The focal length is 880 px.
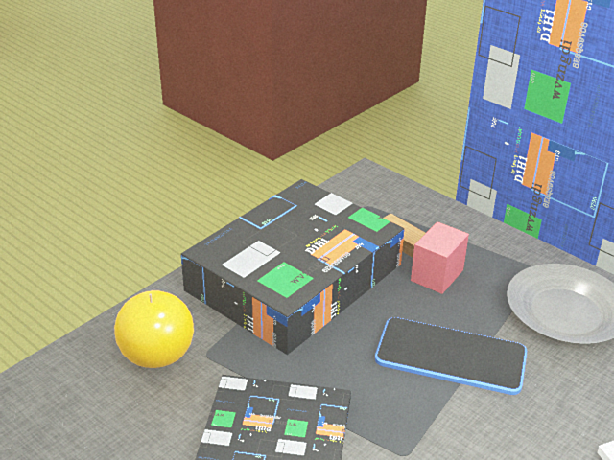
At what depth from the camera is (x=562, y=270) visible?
1.068 meters

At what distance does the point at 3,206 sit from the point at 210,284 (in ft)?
4.964

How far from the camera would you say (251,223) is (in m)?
1.063

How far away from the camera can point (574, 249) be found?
4.881 feet

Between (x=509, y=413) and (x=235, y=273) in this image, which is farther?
(x=235, y=273)

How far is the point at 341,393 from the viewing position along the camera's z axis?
35.64 inches

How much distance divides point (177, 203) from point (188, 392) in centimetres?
148.0

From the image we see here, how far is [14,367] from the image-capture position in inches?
37.16

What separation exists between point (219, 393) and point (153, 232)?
54.95 inches

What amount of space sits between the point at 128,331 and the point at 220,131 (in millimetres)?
1797

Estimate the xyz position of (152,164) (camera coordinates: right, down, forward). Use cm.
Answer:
(-44.5, -18.9, 252.1)

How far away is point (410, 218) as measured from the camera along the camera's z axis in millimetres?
1180

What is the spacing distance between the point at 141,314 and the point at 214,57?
1716 mm

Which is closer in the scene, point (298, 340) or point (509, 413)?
point (509, 413)

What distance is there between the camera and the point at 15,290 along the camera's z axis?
2.060 metres

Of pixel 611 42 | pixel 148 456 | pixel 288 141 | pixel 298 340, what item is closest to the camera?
pixel 148 456

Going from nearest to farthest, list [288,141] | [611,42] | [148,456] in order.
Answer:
[148,456], [611,42], [288,141]

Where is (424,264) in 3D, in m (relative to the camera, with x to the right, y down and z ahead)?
(0.140, 0.040, 1.043)

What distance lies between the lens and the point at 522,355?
95.8 centimetres

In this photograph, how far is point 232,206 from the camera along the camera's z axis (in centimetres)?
235.5

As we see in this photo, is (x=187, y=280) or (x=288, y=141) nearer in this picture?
(x=187, y=280)

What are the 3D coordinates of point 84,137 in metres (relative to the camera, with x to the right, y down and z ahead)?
(-0.667, -0.278, 2.637)

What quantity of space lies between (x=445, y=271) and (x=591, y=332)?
176 mm
